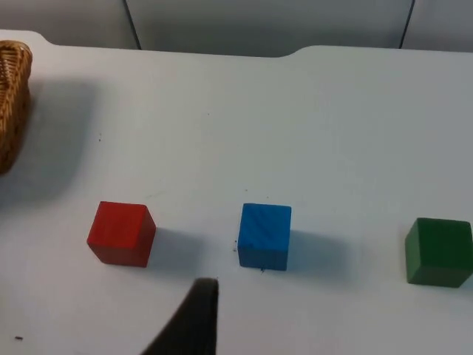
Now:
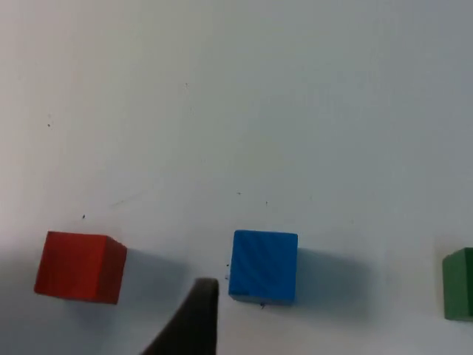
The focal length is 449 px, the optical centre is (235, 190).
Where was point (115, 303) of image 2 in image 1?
[145, 267]
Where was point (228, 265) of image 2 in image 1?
[236, 241]
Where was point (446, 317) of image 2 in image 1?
[408, 282]
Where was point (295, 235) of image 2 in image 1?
[290, 207]
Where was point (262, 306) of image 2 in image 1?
[262, 271]
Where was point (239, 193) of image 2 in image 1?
[246, 190]
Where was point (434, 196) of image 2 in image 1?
[398, 196]
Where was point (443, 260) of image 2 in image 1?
[405, 239]
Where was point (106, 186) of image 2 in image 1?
[142, 183]
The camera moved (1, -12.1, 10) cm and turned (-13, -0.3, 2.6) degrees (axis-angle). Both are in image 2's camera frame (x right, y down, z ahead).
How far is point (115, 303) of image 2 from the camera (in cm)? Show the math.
In image 1: (145, 267)
Lens distortion: small
Without the rotation = (145, 267) rotated by (13, 0.3, -2.6) degrees = (150, 168)
Parallax in y = 168 − 303 = -135 px
Pixels from centre = 168 − 190 = -22 px
Depth = (focal length × move down − pixels from centre × move ahead) / parallax = (449 × (-12.1) − (-22) × 10) / (-135) = (-5432.9 − (-220)) / (-135) = -5212.9 / (-135) = 38.6 cm
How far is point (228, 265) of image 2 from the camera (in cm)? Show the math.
In image 1: (236, 241)
Lens distortion: small
Without the rotation = (236, 241) rotated by (13, 0.3, -2.6) degrees = (238, 139)
Parallax in y = 139 − 265 = -126 px
Pixels from centre = 139 − 190 = -51 px
Depth = (focal length × move down − pixels from centre × move ahead) / parallax = (449 × (-12.1) − (-51) × 10) / (-126) = (-5432.9 − (-510)) / (-126) = -4922.9 / (-126) = 39.1 cm
